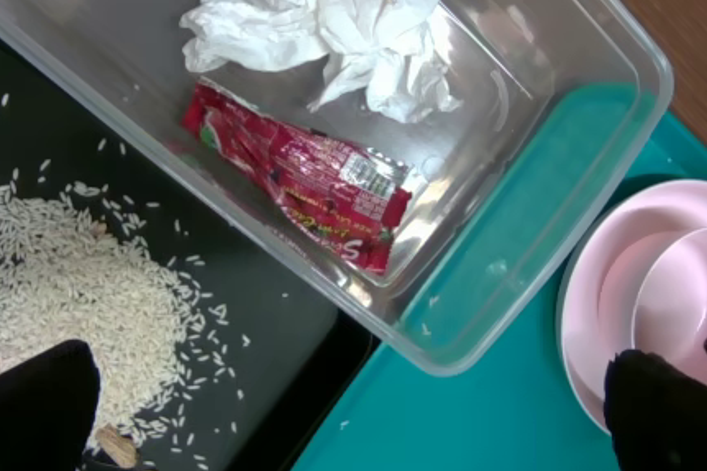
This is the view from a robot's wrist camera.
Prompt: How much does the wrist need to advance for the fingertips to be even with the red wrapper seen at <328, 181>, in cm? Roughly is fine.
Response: That'd be 20 centimetres.

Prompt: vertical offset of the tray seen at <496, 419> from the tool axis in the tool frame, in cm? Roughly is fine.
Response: The up/down move of the end effector in its own frame that lines it up with the tray seen at <496, 419> is 23 centimetres down.

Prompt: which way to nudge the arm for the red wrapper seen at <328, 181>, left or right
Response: I'm going with left.

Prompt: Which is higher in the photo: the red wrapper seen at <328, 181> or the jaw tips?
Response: The red wrapper seen at <328, 181> is higher in the photo.

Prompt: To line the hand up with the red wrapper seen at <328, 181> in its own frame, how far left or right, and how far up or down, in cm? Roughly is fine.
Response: Shift 1 centimetre to the left and 6 centimetres down.

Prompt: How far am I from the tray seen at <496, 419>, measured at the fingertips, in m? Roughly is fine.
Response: About 0.30 metres straight-line.

